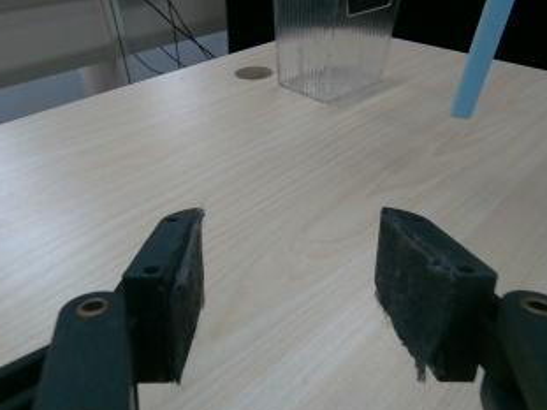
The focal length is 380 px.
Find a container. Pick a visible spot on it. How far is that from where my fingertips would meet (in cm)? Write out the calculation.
Where the fingertips would meet: at (293, 234), depth ≈ 11.4 cm
Container: at (333, 30), depth ≈ 35.8 cm
Forward = object depth - fingertip depth = 35.8 - 11.4 = 24.4 cm
Right of the fingertips ≈ 5.9 cm
Down from the fingertips ≈ -17.6 cm
Total distance = sqrt(forward^2 + right^2 + down^2) = sqrt(24.4^2 + 5.9^2 + (-17.6)^2) = 30.7 cm
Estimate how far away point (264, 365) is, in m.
0.184
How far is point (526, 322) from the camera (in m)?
0.061
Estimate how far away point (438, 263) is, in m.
0.075
